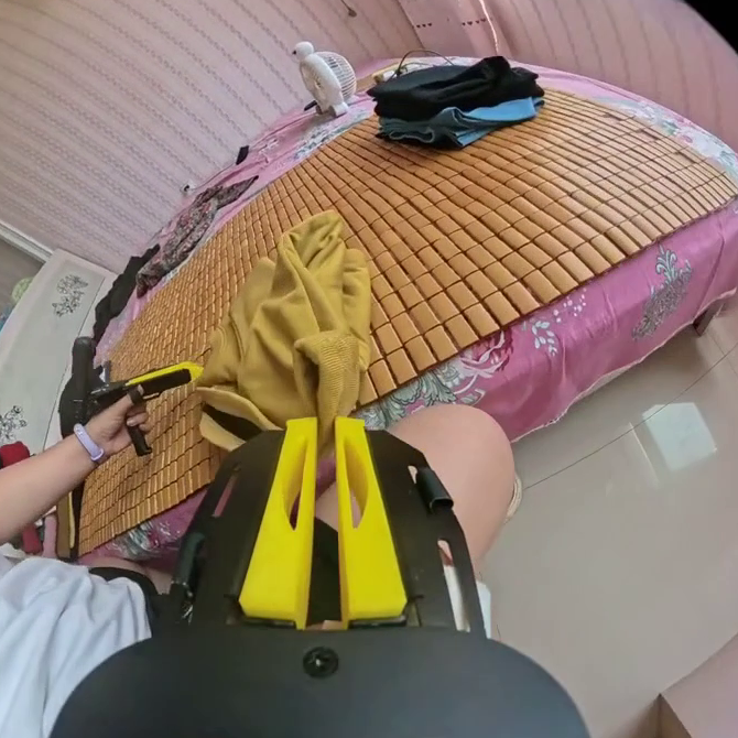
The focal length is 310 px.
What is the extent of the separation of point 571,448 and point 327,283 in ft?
1.94

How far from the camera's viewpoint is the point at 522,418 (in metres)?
0.34

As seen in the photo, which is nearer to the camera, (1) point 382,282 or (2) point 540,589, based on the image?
(1) point 382,282

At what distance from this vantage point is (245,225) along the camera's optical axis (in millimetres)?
690

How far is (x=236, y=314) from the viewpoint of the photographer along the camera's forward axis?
0.40 meters

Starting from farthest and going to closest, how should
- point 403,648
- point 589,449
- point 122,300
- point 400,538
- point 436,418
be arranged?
point 122,300
point 589,449
point 436,418
point 400,538
point 403,648

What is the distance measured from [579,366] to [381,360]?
21.4 cm

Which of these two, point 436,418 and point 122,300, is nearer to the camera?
point 436,418

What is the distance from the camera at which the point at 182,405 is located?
0.45 metres

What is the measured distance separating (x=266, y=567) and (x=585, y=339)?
0.32 m

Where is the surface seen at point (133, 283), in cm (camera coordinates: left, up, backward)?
(106.5, 44.4, -115.7)

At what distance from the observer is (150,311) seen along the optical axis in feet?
2.65

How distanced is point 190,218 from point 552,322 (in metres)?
1.14

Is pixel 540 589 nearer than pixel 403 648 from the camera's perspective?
No

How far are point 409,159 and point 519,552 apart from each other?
751 millimetres

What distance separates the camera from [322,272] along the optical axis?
309 millimetres

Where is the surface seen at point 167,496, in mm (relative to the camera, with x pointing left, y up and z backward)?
(297, -182, -367)

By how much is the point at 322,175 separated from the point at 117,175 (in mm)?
1532

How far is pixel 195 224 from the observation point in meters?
0.89

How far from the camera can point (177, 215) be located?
1.28 meters

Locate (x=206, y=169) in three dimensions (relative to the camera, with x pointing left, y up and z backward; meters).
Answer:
(0.841, 1.154, -1.395)

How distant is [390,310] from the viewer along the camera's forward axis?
329 mm

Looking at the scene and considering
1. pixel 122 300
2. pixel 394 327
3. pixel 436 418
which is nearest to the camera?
pixel 436 418
